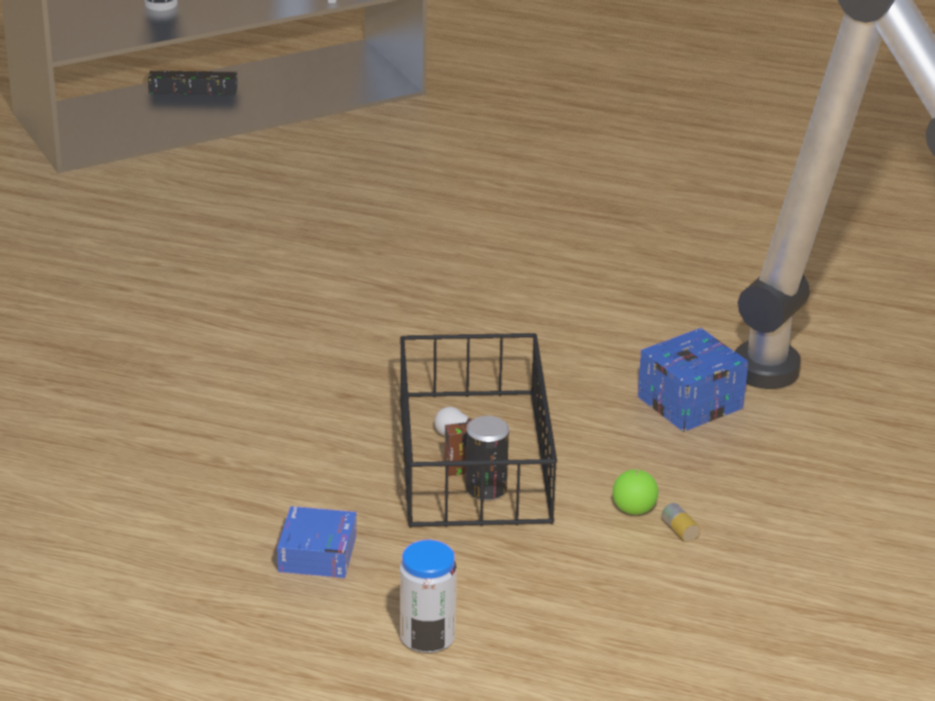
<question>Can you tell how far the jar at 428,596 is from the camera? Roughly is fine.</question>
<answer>Around 3.2 meters.</answer>
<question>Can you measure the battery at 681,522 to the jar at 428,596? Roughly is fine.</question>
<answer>Somewhere around 0.5 meters.</answer>
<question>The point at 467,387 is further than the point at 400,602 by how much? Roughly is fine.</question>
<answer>About 0.6 meters further away.</answer>
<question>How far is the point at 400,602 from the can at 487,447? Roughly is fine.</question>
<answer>approx 0.4 meters</answer>
